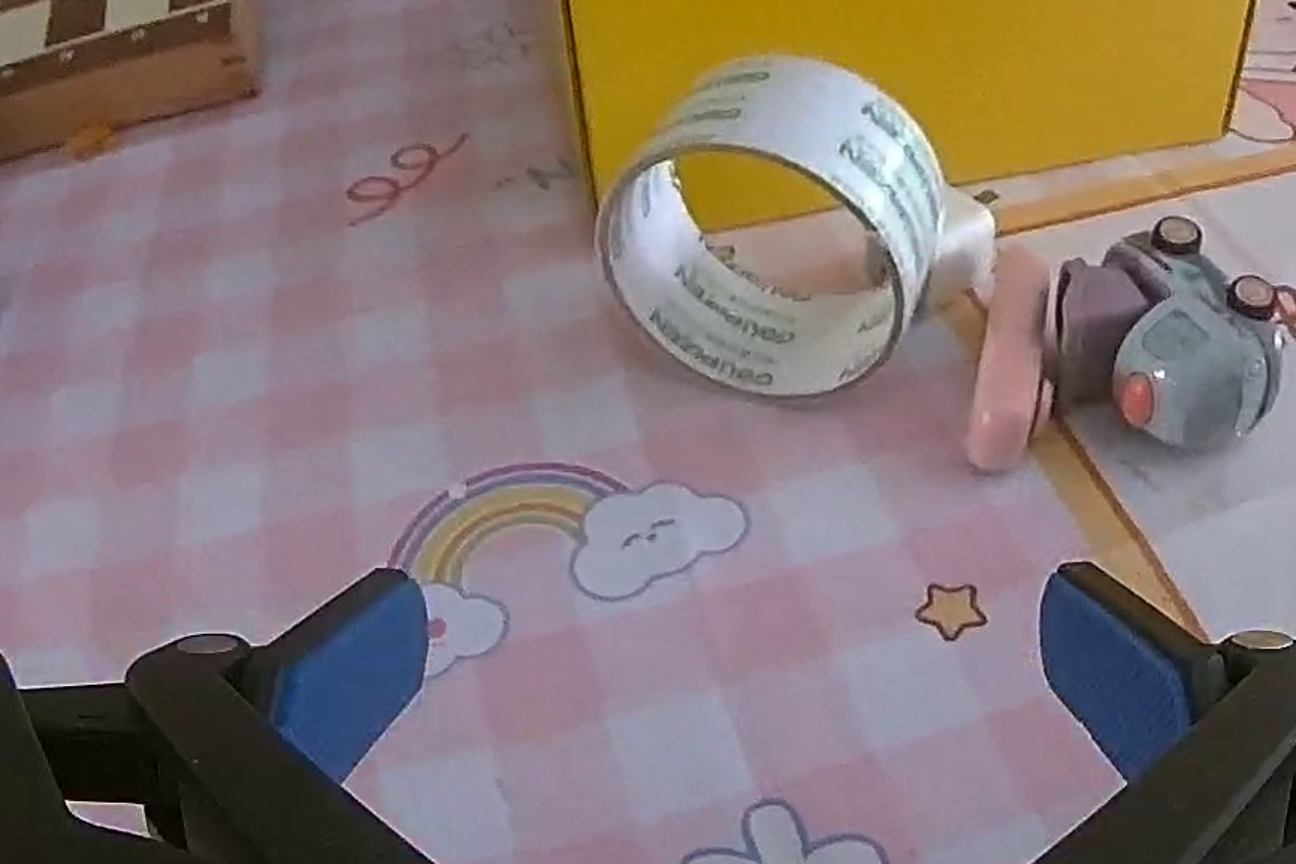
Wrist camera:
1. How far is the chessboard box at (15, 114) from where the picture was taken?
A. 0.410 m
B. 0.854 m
A. 0.410 m
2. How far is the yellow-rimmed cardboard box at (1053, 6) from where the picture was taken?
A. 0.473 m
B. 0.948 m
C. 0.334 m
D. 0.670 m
C. 0.334 m
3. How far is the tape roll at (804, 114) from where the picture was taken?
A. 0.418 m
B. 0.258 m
B. 0.258 m
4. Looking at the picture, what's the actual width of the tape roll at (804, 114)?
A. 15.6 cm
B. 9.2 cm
B. 9.2 cm
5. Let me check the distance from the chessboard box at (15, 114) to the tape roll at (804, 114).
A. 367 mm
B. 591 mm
A. 367 mm
